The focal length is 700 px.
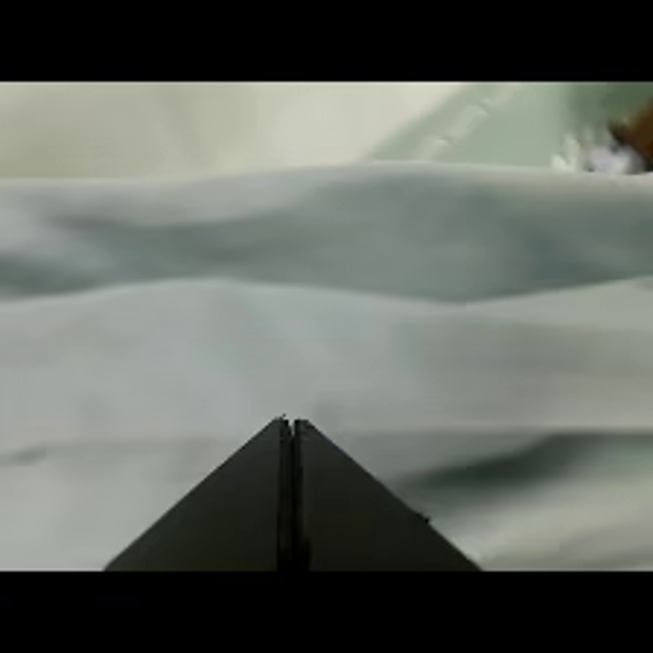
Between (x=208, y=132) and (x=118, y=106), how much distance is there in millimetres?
39

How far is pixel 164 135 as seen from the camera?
0.861ft

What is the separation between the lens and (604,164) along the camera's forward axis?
43.0cm

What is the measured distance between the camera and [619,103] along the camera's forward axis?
44.9cm

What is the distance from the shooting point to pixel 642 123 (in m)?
0.432

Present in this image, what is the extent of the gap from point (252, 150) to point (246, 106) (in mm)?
17

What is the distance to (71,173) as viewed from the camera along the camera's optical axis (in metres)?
0.243

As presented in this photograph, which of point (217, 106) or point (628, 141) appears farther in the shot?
point (628, 141)

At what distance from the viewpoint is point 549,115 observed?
409mm

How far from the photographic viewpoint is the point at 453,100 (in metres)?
0.357

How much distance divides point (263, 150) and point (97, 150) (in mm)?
72

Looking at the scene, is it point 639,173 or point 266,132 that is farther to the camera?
point 639,173

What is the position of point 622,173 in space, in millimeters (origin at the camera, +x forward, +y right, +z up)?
(425, 193, 100)

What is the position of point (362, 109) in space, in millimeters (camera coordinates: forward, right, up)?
(322, 27, 105)

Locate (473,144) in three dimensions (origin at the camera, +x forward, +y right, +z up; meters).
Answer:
(0.370, 0.090, 0.102)

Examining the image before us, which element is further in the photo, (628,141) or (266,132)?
(628,141)

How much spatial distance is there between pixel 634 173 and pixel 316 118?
233 mm

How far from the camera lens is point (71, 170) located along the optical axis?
242mm

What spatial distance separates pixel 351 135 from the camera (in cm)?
31.8

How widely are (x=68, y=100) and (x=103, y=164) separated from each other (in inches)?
0.94

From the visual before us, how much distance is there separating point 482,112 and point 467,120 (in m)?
0.012
